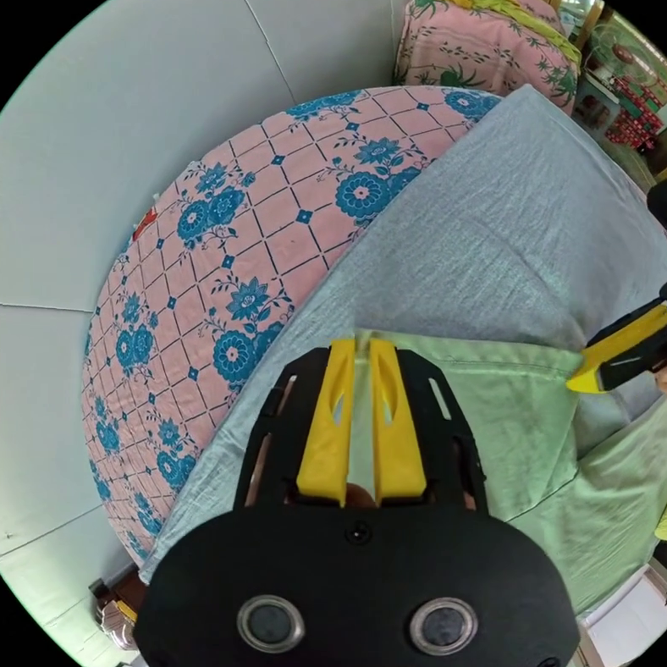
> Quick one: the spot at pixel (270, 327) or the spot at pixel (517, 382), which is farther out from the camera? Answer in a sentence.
Between the spot at pixel (517, 382) and the spot at pixel (270, 327), the more distant from the lens is the spot at pixel (270, 327).
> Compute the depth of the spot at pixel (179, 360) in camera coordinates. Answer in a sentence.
From the viewpoint of this photo, the spot at pixel (179, 360) is 28.9 centimetres away.
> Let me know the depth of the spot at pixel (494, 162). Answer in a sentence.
From the lens, the spot at pixel (494, 162) is about 20.3 centimetres away.
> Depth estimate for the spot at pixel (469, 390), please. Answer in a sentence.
The spot at pixel (469, 390) sits 21.0 centimetres from the camera.
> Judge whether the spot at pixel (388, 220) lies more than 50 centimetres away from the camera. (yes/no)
no
